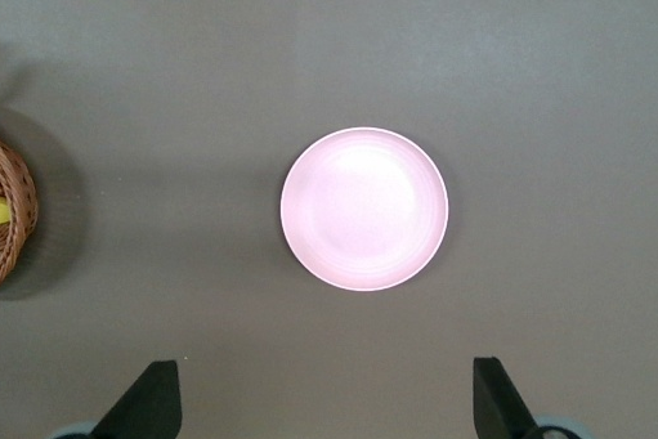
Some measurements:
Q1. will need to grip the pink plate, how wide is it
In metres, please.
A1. The span of the pink plate from edge to edge is 0.195 m.

